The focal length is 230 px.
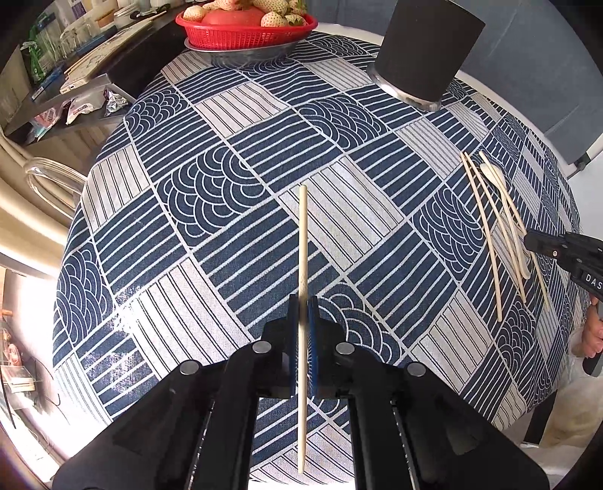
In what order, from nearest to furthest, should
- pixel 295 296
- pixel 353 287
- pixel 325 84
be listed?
pixel 295 296, pixel 353 287, pixel 325 84

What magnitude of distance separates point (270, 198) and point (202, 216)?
5.2 cm

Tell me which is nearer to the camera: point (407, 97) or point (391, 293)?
point (391, 293)

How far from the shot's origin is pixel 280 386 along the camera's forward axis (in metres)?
0.067

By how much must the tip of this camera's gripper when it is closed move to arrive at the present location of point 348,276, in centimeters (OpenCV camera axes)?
(3.2, -1.4, 2.4)

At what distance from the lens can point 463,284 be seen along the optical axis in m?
0.163

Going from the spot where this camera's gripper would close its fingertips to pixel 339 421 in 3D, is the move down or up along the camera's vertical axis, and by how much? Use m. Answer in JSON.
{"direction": "down", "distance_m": 0.084}

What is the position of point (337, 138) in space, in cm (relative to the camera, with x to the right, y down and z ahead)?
(3.3, -9.6, 19.1)

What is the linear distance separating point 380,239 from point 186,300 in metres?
0.143

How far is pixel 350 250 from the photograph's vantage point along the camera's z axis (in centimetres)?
16.1

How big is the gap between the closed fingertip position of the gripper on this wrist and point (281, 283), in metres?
0.024

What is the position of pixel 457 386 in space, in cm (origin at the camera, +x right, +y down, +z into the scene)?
(13.1, 11.9, 13.4)

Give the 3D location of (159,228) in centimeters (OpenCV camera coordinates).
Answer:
(-10.6, -1.2, 15.1)

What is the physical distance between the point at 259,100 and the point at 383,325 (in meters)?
0.233

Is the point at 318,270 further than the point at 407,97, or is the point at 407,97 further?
the point at 407,97

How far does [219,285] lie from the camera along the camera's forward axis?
0.144 metres

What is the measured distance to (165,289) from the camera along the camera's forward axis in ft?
0.454

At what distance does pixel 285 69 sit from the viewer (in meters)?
0.226

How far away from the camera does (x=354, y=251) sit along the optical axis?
0.161 metres

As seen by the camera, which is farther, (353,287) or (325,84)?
(325,84)

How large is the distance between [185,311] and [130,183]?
0.126 meters

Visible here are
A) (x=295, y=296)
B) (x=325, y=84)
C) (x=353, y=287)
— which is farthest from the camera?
(x=325, y=84)

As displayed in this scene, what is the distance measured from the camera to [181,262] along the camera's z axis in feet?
0.478

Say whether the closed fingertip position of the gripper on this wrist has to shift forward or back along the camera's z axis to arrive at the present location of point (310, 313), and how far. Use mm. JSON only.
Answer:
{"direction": "back", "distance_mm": 27}

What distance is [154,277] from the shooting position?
140 mm

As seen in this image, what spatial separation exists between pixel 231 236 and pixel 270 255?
0.030 metres

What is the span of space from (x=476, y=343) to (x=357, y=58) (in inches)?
15.37
